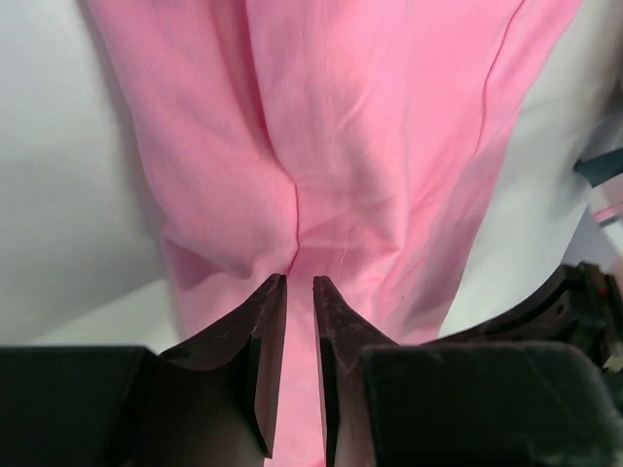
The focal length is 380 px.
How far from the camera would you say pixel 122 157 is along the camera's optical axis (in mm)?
114

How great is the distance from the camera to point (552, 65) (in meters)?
0.28

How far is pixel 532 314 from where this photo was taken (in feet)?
0.78

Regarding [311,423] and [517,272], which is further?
[517,272]

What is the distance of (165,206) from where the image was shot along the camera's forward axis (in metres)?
0.12

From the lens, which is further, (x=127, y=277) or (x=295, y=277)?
(x=295, y=277)

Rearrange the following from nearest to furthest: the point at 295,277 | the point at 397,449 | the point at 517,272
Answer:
the point at 397,449
the point at 295,277
the point at 517,272

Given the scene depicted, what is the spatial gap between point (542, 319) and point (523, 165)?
16.9 cm

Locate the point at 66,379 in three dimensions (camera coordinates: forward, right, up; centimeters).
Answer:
(3.2, -2.1, -1.2)

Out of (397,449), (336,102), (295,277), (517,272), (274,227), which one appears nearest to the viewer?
(397,449)

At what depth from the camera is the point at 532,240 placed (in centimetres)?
47.8

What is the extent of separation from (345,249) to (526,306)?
154mm

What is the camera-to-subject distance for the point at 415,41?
154 mm

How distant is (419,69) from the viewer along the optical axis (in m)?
0.16

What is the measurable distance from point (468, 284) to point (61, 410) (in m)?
0.40

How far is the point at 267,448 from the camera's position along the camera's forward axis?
9.2 cm

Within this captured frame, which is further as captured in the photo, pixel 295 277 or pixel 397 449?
pixel 295 277

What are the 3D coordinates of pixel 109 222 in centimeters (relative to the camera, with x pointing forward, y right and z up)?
(12.0, -6.5, 0.5)

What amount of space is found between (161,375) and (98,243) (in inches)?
3.85

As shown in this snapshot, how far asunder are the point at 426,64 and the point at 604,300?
162 mm

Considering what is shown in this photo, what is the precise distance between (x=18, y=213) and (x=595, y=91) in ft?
1.56

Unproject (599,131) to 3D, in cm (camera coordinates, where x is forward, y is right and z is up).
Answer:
(45.4, 34.4, 12.9)

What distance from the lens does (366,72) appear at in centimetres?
10.8
